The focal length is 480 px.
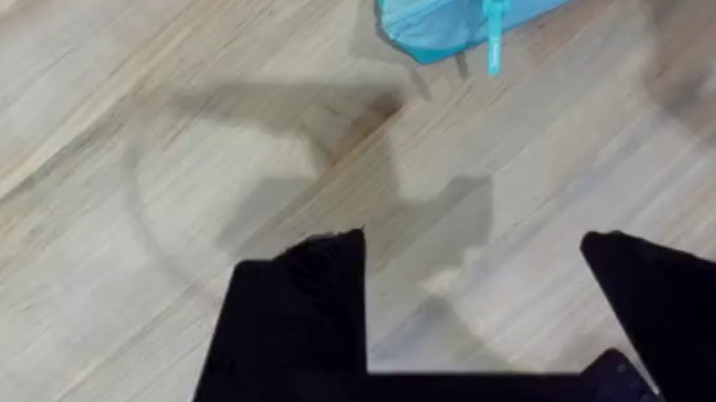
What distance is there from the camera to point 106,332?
374 mm

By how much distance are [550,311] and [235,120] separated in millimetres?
311

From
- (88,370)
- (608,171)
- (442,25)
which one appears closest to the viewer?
(442,25)

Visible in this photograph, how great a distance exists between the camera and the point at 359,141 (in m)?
0.38

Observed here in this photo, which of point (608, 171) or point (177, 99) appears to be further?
point (608, 171)

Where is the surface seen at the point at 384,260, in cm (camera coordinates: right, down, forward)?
(2.2, 4.9, 39.3)

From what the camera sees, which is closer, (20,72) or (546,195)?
(20,72)

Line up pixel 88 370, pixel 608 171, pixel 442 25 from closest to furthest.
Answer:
pixel 442 25 < pixel 88 370 < pixel 608 171

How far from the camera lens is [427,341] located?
1.329ft

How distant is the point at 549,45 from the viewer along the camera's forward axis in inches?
15.24

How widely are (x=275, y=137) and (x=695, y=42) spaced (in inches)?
14.34

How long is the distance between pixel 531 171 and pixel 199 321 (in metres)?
0.30

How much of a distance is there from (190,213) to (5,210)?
0.426 feet

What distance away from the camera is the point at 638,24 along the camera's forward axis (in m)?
0.39

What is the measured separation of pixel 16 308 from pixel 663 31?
1.846ft

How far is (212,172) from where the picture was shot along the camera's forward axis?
36.9cm

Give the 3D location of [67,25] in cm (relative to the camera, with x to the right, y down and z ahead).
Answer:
(-20.7, -12.5, 34.4)

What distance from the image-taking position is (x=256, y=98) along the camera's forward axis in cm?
36.6

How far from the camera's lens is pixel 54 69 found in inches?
13.66

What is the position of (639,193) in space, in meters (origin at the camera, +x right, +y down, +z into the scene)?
(0.247, -0.006, 0.412)

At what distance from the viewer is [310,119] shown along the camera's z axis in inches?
14.68

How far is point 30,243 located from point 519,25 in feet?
1.35

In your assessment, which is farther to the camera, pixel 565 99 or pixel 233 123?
pixel 565 99
